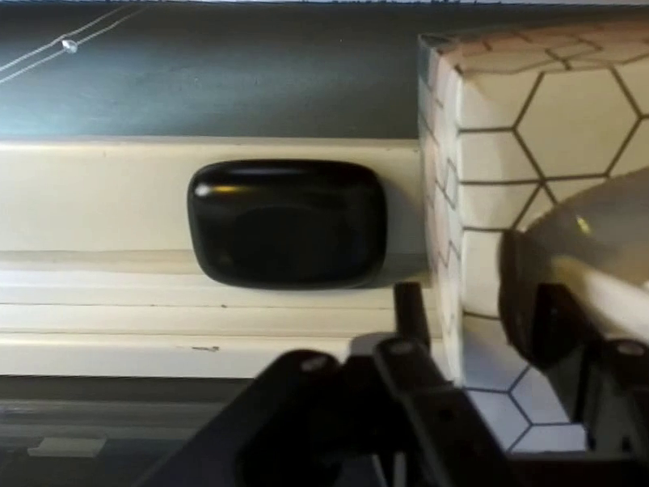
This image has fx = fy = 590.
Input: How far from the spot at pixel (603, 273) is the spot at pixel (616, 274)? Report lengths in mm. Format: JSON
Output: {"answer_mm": 3}
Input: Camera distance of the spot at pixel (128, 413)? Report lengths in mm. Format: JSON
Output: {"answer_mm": 275}
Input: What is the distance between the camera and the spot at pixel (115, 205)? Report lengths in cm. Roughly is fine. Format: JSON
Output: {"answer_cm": 29}
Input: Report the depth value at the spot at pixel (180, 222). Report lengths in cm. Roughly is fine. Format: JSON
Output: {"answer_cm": 29}
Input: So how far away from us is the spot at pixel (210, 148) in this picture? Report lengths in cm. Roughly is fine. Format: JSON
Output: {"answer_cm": 28}
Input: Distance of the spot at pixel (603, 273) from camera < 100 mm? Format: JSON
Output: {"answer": false}
